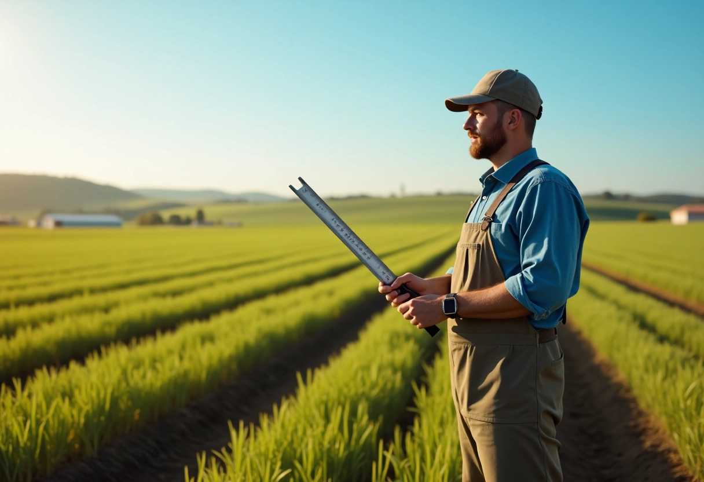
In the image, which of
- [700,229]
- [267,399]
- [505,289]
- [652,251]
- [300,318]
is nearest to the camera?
[505,289]

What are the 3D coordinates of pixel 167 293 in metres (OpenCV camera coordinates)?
(-5.08, 1.44, 14.77)

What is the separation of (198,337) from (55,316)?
4624 millimetres

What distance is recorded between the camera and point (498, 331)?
224cm

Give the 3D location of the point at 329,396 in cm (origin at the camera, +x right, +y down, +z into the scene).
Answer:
(-21, 146, 505)

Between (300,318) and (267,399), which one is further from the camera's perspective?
(300,318)

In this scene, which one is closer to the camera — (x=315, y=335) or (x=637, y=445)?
(x=637, y=445)

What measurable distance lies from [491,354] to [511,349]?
3.4 inches

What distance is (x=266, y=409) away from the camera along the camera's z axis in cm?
683

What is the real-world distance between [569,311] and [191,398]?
947cm

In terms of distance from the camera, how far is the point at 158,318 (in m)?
10.9

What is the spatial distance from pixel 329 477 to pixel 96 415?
2.41m

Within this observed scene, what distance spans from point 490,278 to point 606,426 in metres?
5.01

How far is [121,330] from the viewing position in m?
9.83

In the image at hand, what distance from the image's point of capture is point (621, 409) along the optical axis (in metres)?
6.43

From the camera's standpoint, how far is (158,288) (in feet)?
49.3

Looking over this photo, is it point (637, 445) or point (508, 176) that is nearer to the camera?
point (508, 176)

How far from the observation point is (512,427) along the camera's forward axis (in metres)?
2.17

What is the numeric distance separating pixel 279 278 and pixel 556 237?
1575 cm

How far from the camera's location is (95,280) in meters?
17.0

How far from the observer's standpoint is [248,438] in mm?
5734

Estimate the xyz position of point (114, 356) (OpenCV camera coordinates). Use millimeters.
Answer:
(-2969, 1443, 6723)

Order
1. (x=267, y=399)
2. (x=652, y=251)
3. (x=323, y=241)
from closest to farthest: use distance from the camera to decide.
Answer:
(x=267, y=399)
(x=652, y=251)
(x=323, y=241)
